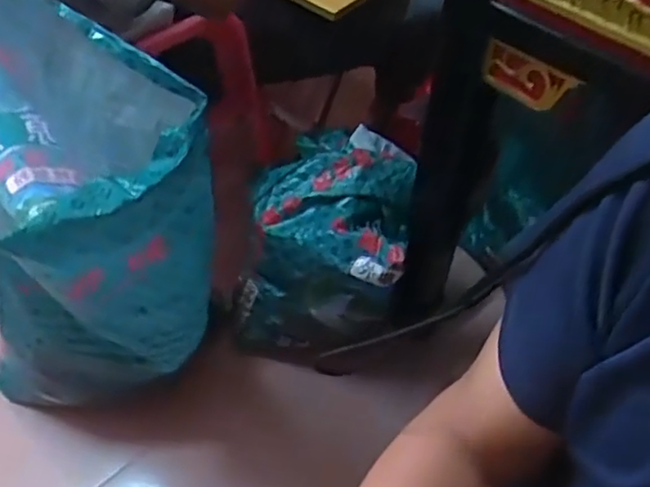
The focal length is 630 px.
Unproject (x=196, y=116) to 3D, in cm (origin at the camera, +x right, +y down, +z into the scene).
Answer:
(-13.3, -13.1, 64.7)

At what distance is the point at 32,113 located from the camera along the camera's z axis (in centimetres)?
85.2

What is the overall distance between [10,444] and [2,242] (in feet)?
2.74

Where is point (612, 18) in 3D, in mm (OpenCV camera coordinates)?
(261, -204, 568)

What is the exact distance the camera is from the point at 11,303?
32.53 inches

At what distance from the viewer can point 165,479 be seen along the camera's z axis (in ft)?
4.21

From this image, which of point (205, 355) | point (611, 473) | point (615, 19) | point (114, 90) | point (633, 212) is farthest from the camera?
point (205, 355)

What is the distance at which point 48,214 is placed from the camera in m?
0.57

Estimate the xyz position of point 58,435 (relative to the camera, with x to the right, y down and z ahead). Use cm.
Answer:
(-53.5, 38.6, 125.5)

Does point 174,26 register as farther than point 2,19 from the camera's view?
Yes

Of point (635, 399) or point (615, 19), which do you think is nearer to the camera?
point (635, 399)

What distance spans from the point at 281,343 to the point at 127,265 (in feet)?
1.45

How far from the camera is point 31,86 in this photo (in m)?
0.79

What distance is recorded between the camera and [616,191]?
258 mm

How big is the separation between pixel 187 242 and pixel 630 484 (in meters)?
0.56

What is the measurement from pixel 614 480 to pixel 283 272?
0.73m

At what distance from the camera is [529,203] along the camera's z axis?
107.7 cm

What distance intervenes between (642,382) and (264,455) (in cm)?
110.8

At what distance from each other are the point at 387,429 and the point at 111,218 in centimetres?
84.7

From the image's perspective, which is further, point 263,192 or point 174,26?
point 263,192

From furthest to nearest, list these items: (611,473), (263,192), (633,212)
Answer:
1. (263,192)
2. (611,473)
3. (633,212)

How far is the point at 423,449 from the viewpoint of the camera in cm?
39.8

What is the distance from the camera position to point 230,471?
1.27 metres
